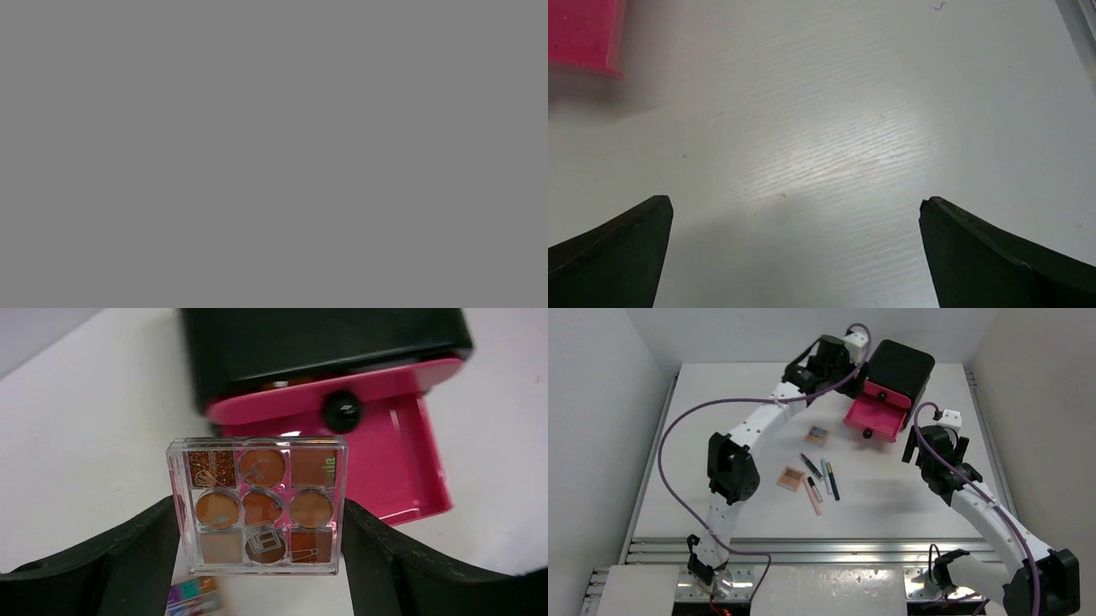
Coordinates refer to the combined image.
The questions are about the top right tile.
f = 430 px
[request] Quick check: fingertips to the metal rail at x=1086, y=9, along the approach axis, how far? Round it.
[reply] Approximately 9 inches
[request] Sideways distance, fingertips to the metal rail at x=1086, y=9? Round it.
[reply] Right 9 inches
